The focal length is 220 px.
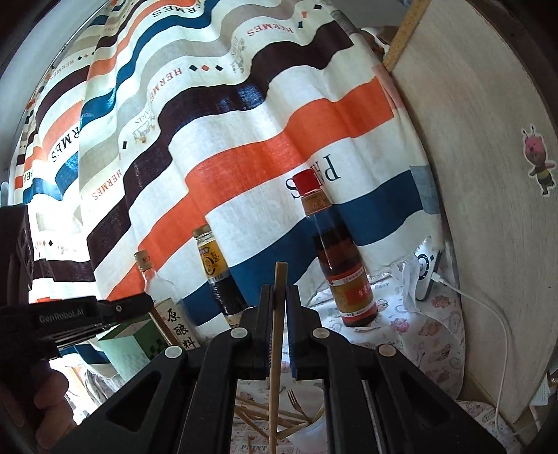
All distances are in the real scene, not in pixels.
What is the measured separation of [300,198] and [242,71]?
0.858ft

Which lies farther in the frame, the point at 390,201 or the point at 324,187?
the point at 324,187

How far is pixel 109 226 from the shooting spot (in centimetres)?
35.7

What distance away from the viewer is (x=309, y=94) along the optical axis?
0.790ft

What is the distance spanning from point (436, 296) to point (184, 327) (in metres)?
0.42

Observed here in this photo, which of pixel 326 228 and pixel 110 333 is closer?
pixel 326 228

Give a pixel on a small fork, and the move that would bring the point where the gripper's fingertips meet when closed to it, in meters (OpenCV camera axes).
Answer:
(295,402), offset (0.024, 0.229, 0.136)

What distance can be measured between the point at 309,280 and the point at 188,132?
0.924ft

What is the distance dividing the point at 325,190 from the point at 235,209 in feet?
0.43

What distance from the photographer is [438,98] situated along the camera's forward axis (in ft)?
0.47

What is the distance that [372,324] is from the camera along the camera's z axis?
291 mm

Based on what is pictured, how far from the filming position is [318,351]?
2.96 inches

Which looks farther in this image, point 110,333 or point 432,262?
point 110,333

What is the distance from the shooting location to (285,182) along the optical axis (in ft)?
1.10

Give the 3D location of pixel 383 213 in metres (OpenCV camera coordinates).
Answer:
(0.139, -0.029, 0.261)

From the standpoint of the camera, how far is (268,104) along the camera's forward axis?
0.30 metres

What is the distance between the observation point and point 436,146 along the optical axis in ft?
0.62

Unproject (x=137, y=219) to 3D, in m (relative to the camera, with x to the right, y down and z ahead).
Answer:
(-0.270, -0.030, 0.344)
